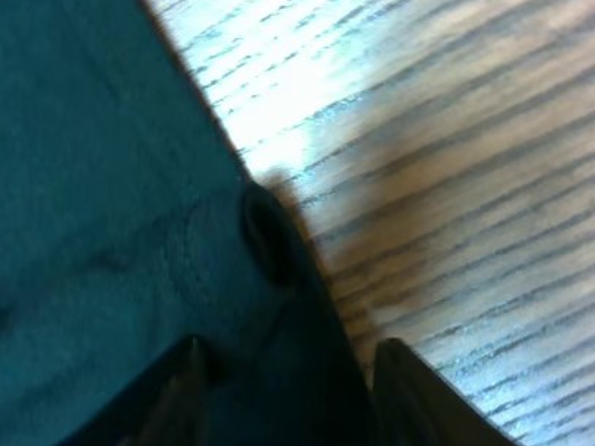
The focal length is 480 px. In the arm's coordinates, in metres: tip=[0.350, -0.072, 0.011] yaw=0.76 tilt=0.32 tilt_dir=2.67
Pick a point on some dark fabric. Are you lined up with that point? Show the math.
Dark fabric: pixel (40, 243)
Spot straight below the gripper: (295, 325)
Error right in the image ≈ -0.065 m
Error up in the image ≈ 0.017 m
Image right, in the arm's axes = (cos(yaw), sin(yaw)) = (cos(0.76), sin(0.76)) = (0.725, 0.689)
Image up, in the arm's axes = (-sin(yaw), cos(yaw)) = (-0.689, 0.725)
Move = error right · image right + error up · image up = -0.065 · (0.725, 0.689) + 0.017 · (-0.689, 0.725) = (-0.059, -0.032) m
Target = tip + move = (0.350, -0.072) + (-0.059, -0.032) = (0.291, -0.104) m
Distance to move = √((-0.059)² + (-0.032)²) = 0.067 m
Lined up (within 0.02 m)? 0.067 ≥ 0.02, so no
